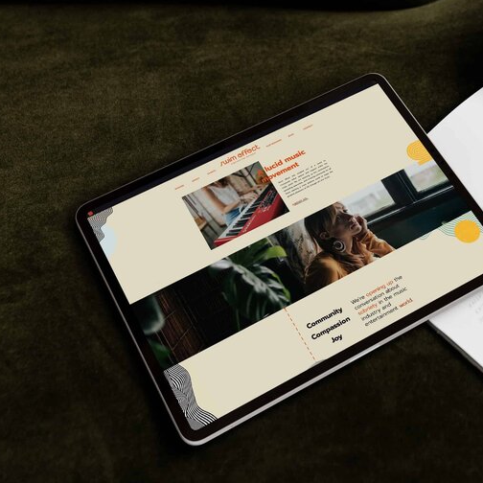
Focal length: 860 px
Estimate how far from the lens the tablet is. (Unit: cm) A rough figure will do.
Approximately 63 centimeters.
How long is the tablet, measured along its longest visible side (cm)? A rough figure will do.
Around 26 centimeters, longest side.
